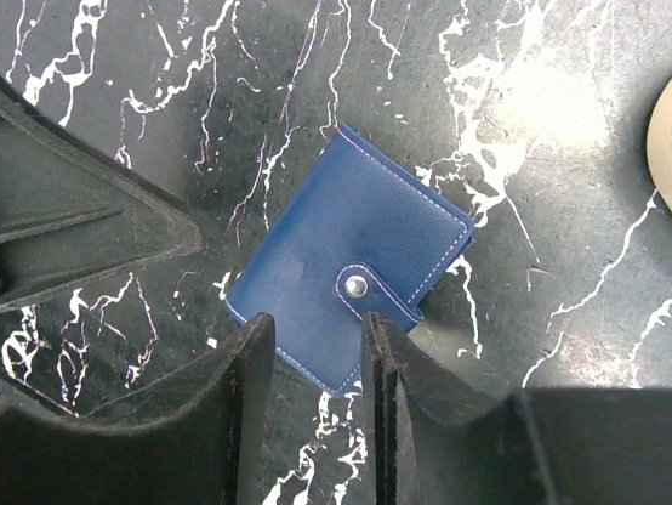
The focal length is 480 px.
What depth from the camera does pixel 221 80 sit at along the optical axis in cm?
23.7

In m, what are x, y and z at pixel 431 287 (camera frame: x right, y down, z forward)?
(0.040, 0.015, 0.200)

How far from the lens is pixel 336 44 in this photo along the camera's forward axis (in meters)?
0.216

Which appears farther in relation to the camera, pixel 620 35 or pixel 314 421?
pixel 314 421

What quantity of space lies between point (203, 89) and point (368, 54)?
86 millimetres

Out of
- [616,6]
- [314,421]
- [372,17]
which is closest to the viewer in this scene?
[616,6]

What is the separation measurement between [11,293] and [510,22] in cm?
21.1

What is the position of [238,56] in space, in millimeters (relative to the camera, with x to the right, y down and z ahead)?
(-47, -94, 232)

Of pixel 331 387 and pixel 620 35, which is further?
pixel 331 387

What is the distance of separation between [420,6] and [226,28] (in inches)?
3.67

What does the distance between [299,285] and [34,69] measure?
20.3 centimetres

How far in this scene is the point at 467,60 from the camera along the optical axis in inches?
7.82

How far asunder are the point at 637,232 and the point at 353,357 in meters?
0.128

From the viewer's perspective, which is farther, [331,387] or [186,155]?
[186,155]

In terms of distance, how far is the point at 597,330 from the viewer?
0.197 metres

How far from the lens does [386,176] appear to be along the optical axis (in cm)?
19.9

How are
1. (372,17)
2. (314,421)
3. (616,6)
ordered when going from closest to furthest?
(616,6)
(372,17)
(314,421)

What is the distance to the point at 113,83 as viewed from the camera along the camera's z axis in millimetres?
258

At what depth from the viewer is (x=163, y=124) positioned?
0.251 meters

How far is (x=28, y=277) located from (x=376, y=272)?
0.131m

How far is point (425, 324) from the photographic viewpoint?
221mm

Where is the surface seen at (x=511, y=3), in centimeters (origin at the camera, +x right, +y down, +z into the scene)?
(7.0, -9.9, 19.0)

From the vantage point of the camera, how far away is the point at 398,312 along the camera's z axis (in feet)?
0.670
